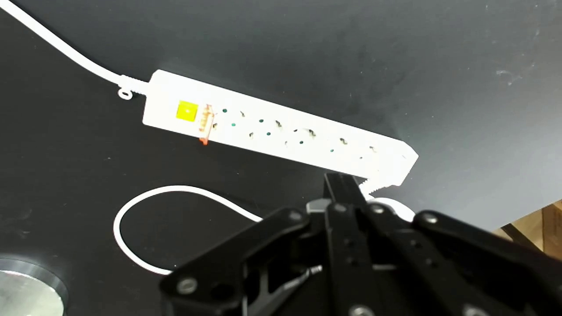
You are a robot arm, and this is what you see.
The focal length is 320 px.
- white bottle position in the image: not in frame
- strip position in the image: (288, 128)
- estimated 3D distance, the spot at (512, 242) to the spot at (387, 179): 31.1 cm
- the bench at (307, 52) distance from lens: 35.7 cm
